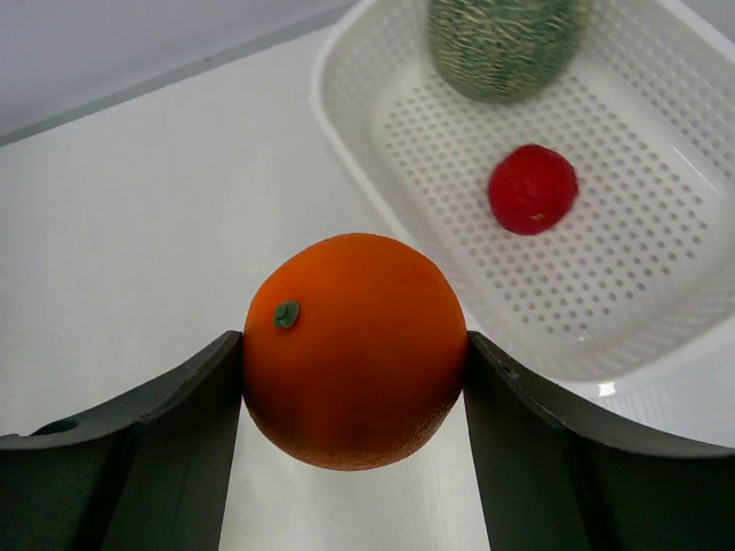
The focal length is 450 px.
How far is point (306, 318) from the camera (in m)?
0.12
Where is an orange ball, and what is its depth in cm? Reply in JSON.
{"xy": [356, 332], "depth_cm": 11.8}
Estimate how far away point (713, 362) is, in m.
0.33
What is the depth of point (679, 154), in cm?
35.2
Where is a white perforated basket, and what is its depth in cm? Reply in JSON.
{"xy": [593, 299], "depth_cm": 35.5}
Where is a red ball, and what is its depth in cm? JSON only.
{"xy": [534, 186], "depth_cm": 32.0}
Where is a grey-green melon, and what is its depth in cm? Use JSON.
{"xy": [498, 51], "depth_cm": 31.3}
